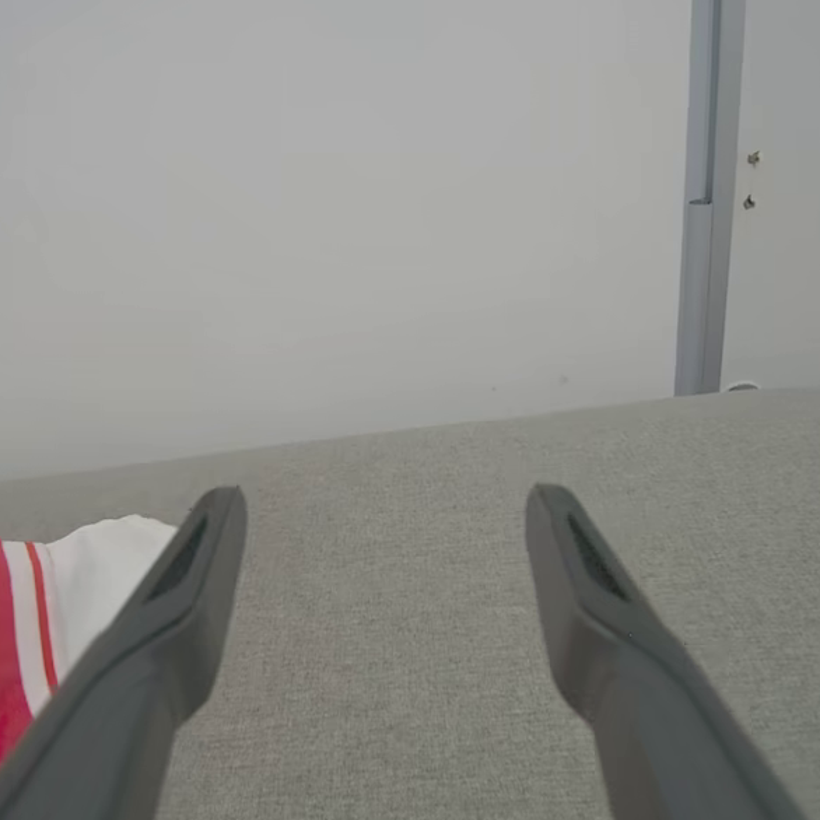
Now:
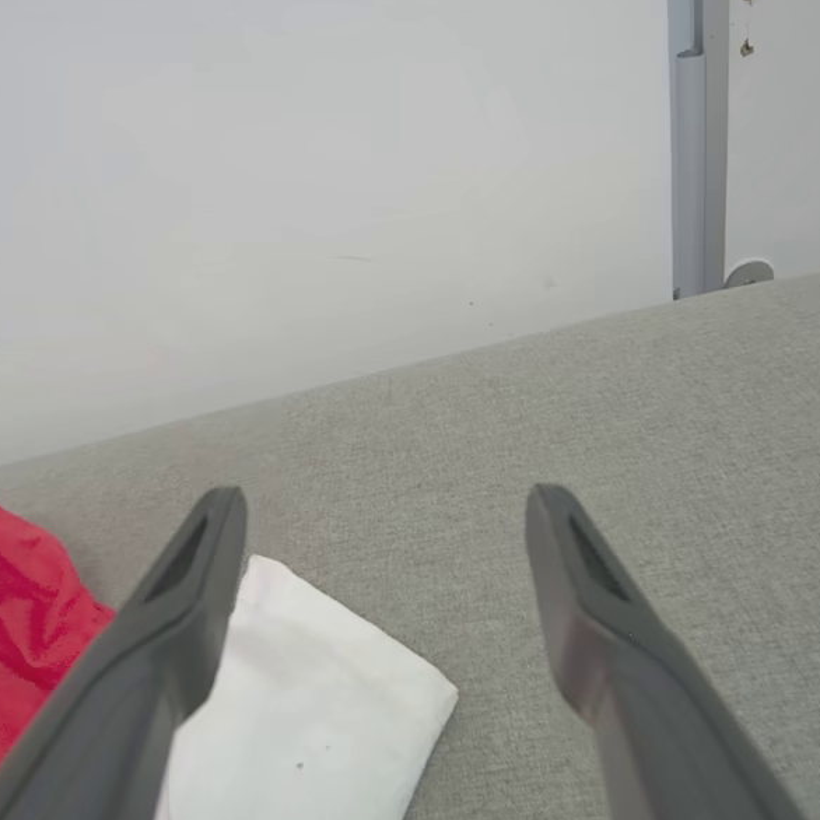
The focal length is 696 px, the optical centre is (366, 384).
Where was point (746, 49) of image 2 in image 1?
[748, 203]
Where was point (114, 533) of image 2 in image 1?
[175, 523]
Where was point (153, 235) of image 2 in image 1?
[223, 290]
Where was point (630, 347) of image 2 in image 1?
[639, 423]
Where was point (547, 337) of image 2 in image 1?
[567, 410]
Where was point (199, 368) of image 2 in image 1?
[240, 415]
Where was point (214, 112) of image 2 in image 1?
[296, 194]
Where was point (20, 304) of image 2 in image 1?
[93, 335]
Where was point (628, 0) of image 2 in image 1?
[652, 149]
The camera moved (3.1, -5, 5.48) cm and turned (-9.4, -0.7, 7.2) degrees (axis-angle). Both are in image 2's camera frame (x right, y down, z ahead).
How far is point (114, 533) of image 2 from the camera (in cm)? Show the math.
Same point in image 1: (175, 523)
Lens distortion: small
Without the rotation = (175, 523) rotated by (9.4, 0.7, -7.2) degrees = (199, 429)
Disparity in y = 429 - 533 = -104 px
Pixels from centre = 429 - 384 = 45 px
Depth = (focal length · move down - pixels from centre · move ahead) / disparity = (696 · (-5) - 45 · 5.48) / (-104) = (-3480 - 246.6) / (-104) = -3726.6 / (-104) = 35.8 cm
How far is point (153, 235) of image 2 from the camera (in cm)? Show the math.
Same point in image 1: (223, 290)
Lens distortion: small
Without the rotation = (223, 290) rotated by (9.4, 0.7, -7.2) degrees = (209, 190)
Disparity in x = 209 - 153 = 56 px
Pixels from centre = 209 - 366 = -157 px
Depth = (focal length · move right - pixels from centre · move ahead) / disparity = (696 · 3.1 - (-157) · 5.48) / 56 = (2157.6 - (-860.36)) / 56 = 3017.96 / 56 = 53.9 cm
